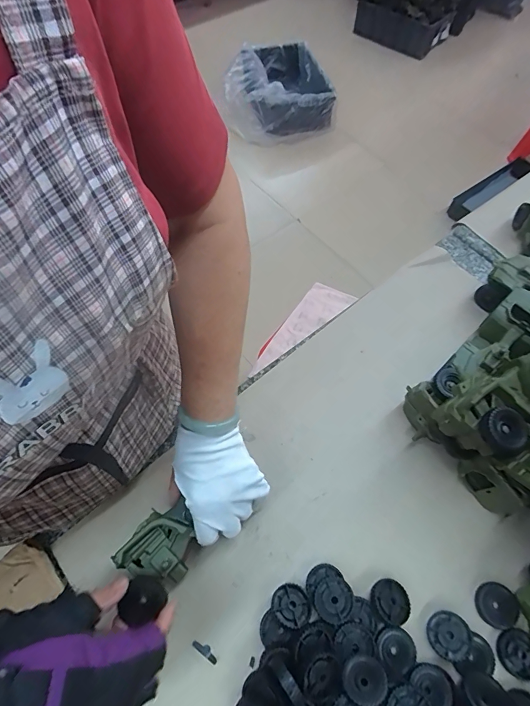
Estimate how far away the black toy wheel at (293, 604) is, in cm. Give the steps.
Opposite edges: (291, 583), (291, 630)
Physical size ≈ 5.2 cm
Size in the image = 630 - 583 = 47 px
Focal length ≈ 380 px
Depth = focal length * physical size / size in the image = 380 * 5.2 / 47 = 42.0 cm
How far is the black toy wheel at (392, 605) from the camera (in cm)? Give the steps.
Opposite edges: (390, 578), (390, 626)
Physical size ≈ 5.3 cm
Size in the image = 626 - 578 = 48 px
Depth = focal length * physical size / size in the image = 380 * 5.3 / 48 = 42.0 cm
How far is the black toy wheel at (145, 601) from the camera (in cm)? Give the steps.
Opposite edges: (140, 574), (139, 627)
Physical size ≈ 5.0 cm
Size in the image = sqrt((140 - 139)^2 + (627 - 574)^2) = 53 px
Depth = focal length * physical size / size in the image = 380 * 5.0 / 53 = 35.8 cm
